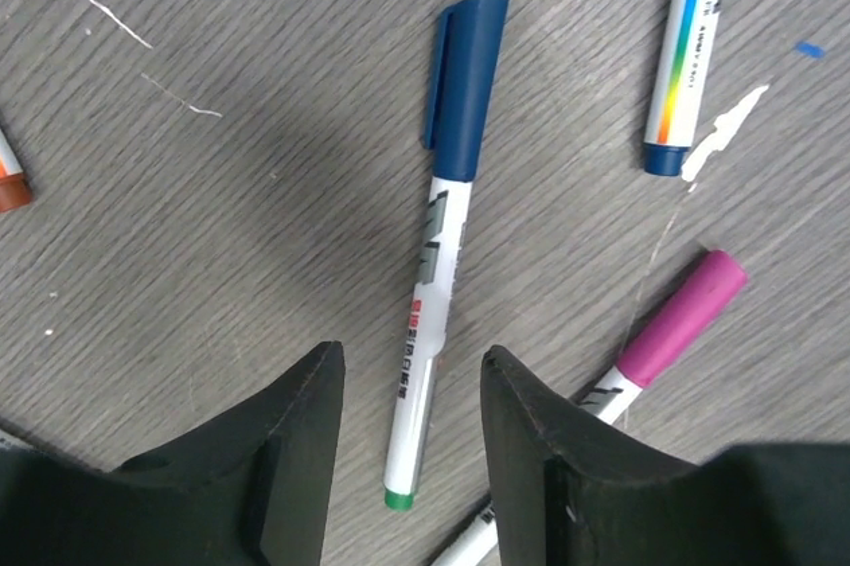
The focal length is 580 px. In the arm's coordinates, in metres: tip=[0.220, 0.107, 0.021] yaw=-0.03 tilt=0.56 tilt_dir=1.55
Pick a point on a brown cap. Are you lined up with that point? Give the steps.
Brown cap: at (6, 192)
Spot straight below the gripper: (409, 347)
Error right in the picture ~ -0.097 m
Error up in the picture ~ 0.043 m
Picture right, in the arm's axes = (cos(yaw), sin(yaw)) = (cos(-0.03), sin(-0.03)) = (1.000, -0.030)
Picture up, in the arm's axes = (-sin(yaw), cos(yaw)) = (0.030, 1.000)
Move = error right * picture right + error up * picture up = -0.097 * (1.000, -0.030) + 0.043 * (0.030, 1.000) = (-0.096, 0.046) m
Goal = tip + move = (0.220, 0.107) + (-0.096, 0.046) = (0.124, 0.153) m
Distance to move = sqrt((-0.096)**2 + 0.046**2) = 0.106 m
Lined up (within 0.02 m)? 0.106 >= 0.02, so no
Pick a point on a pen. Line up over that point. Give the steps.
Pen: at (472, 22)
Spot straight below the gripper: (409, 347)
Error right in the picture ~ 0.015 m
Error up in the picture ~ 0.080 m
Picture right, in the arm's axes = (cos(yaw), sin(yaw)) = (cos(-0.03), sin(-0.03)) = (1.000, -0.030)
Picture up, in the arm's axes = (-sin(yaw), cos(yaw)) = (0.030, 1.000)
Move = error right * picture right + error up * picture up = 0.015 * (1.000, -0.030) + 0.080 * (0.030, 1.000) = (0.017, 0.080) m
Goal = tip + move = (0.220, 0.107) + (0.017, 0.080) = (0.237, 0.187) m
Distance to move = sqrt(0.017**2 + 0.080**2) = 0.082 m
Lined up to begin with (within 0.02 m)? 0.082 >= 0.02, so no
